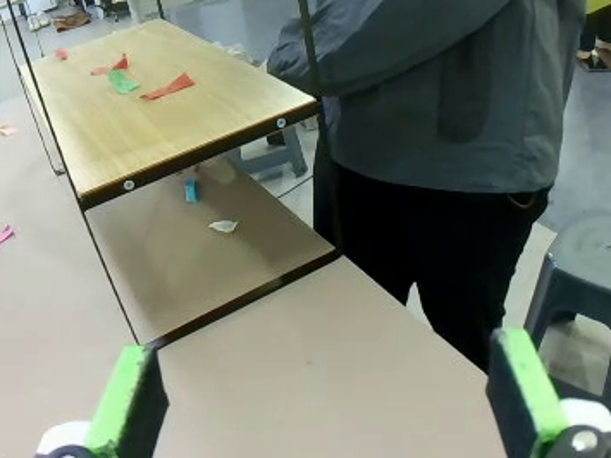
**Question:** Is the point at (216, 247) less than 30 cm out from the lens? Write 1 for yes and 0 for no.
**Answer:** 0

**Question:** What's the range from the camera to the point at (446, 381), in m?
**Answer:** Somewhere near 0.446 m.

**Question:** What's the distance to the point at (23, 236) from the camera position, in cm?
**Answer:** It's roughly 68.7 cm from the lens.

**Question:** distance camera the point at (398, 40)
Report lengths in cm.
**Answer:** 50.0 cm or so.

